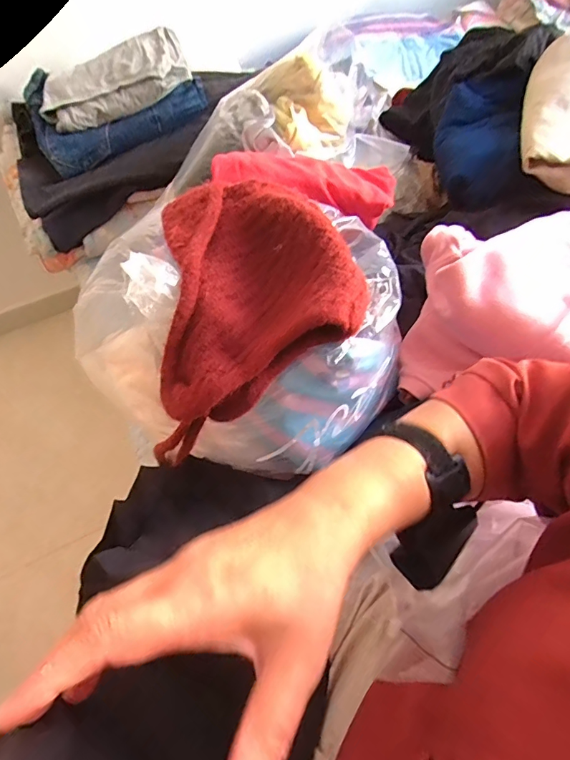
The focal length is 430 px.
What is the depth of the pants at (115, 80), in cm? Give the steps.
Edge pixels: (40, 115), (182, 50)
Real span ~ 29.9 cm
Span in the image = sqrt((182 - 40)**2 + (115 - 50)**2) = 156 px
Distance from the camera = focal length * real span / span in the image = 430 * 29.9 / 156 = 82.4 cm
